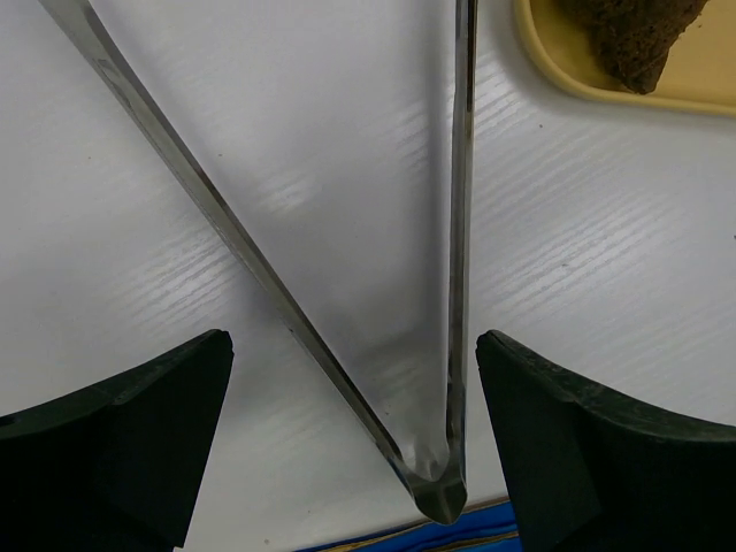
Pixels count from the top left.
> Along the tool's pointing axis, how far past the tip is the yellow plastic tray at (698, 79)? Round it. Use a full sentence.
The fingertips would draw level with the yellow plastic tray at (698, 79) after a forward move of 7 centimetres.
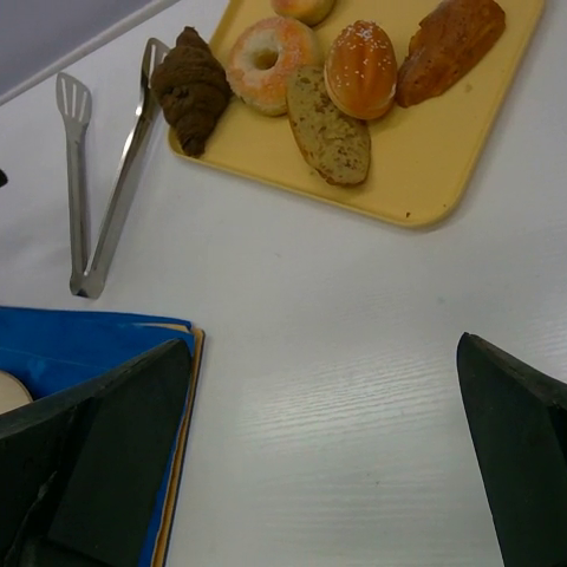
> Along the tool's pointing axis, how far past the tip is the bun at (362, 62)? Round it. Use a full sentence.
The fingertips would draw level with the bun at (362, 62) after a forward move of 25 centimetres.
